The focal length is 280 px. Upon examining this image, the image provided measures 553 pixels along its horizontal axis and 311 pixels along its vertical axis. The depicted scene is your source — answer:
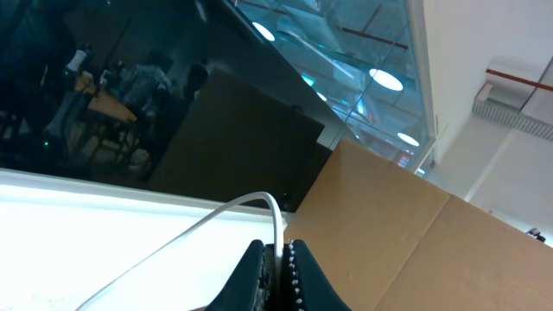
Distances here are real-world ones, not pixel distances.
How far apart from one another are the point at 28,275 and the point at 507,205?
3620mm

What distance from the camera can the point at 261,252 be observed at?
0.08 meters

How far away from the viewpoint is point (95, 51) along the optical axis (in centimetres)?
43.0

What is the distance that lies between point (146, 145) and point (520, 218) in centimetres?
349.4

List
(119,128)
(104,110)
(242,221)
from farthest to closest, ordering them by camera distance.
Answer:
(242,221), (119,128), (104,110)

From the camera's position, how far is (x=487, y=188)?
292.0cm

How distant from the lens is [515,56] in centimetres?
242.7

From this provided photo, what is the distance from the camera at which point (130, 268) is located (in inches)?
24.52

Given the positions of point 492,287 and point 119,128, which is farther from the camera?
point 492,287

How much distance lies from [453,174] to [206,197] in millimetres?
3174

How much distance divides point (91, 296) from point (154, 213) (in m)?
0.21

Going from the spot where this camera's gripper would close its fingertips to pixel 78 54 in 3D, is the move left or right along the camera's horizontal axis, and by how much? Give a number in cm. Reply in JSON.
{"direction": "left", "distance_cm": 29.9}

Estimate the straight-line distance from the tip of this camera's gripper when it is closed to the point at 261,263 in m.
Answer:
0.02

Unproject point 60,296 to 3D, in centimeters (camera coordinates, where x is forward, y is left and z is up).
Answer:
(54.0, 42.3, -27.4)

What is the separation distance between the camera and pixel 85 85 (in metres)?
0.44

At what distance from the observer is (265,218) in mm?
982

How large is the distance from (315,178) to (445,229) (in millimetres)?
485

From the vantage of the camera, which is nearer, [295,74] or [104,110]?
[104,110]

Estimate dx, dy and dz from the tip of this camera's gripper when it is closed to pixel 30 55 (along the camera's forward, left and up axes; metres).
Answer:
(0.285, 0.338, 0.171)

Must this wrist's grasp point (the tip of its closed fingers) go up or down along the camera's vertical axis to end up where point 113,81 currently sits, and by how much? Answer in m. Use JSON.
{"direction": "up", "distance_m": 0.159}

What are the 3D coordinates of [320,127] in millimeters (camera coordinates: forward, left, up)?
(1020, -151, 103)

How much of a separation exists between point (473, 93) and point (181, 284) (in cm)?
309.4

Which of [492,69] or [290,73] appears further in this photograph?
[492,69]

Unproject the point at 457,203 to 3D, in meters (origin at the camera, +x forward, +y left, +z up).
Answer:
(0.838, -0.539, -0.143)

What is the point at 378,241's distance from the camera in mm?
934

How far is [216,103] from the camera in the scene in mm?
644

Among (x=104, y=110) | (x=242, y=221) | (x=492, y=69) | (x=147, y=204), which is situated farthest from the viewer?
(x=492, y=69)
